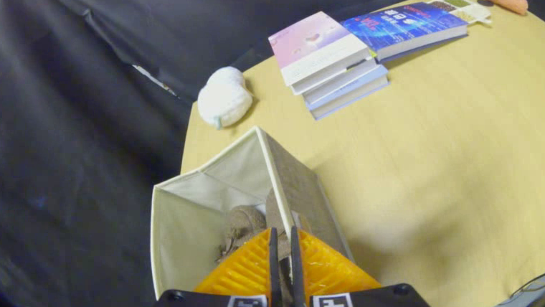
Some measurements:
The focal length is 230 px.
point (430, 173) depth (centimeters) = 27.0
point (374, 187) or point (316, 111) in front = point (374, 187)
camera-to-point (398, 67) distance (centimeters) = 38.5
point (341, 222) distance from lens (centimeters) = 30.9
